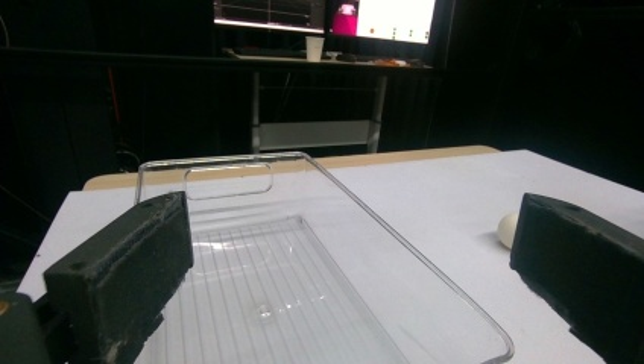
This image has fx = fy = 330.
What depth would a depth sensor at the camera report for point x=242, y=84, in cm? Approximately 158 cm.
the depth at point x=412, y=73, in cm? Around 152 cm.
Find the depth of point x=429, y=50. Report lengths in cm. Approximately 180 cm.
how much farther is point x=52, y=55 compared to point x=471, y=228
Report lengths in cm. Around 52 cm, I think.
From this vantage point, how far off is point x=23, y=64, in cm? It's 92 cm away.
please estimate depth for point x=438, y=61
Report lengths in cm. Maybe 178 cm.
How much distance lies between point x=412, y=73 and point x=242, y=84, point to point, in cm? That's roughly 80 cm.
